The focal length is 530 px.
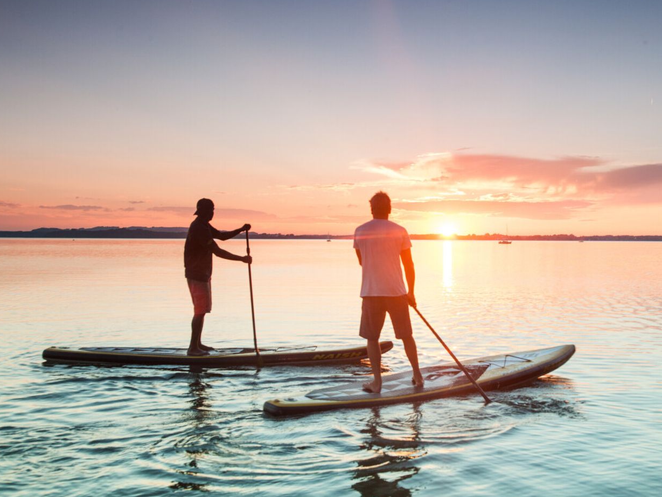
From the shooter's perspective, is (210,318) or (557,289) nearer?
(210,318)

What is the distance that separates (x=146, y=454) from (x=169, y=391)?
10.2 feet

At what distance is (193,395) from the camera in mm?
8656

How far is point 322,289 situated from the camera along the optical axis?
30704mm

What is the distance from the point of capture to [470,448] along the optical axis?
6.30 m

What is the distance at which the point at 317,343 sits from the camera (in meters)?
14.7

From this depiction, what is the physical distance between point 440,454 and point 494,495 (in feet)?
3.25

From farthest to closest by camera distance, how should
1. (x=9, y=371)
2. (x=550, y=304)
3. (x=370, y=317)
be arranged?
(x=550, y=304)
(x=9, y=371)
(x=370, y=317)

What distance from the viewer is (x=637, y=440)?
22.3 ft

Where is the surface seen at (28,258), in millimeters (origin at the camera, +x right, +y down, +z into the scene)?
(-38396, 1283, 67722)

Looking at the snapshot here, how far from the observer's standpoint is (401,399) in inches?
310

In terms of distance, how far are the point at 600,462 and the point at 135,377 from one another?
25.7 feet

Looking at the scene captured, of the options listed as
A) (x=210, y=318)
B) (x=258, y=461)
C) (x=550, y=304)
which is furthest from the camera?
(x=550, y=304)

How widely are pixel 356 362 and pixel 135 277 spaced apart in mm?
30496

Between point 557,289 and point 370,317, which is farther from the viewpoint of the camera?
point 557,289

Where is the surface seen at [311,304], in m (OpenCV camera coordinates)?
(-0.88, 2.48, 23.44)

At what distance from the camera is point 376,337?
25.5ft

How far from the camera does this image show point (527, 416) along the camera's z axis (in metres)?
7.65

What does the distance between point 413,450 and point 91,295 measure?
2409 cm

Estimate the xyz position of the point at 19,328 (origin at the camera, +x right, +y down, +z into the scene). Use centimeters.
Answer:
(-960, 245, 1639)

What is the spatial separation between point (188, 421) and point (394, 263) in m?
3.54

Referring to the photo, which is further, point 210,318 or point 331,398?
point 210,318

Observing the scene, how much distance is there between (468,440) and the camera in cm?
656
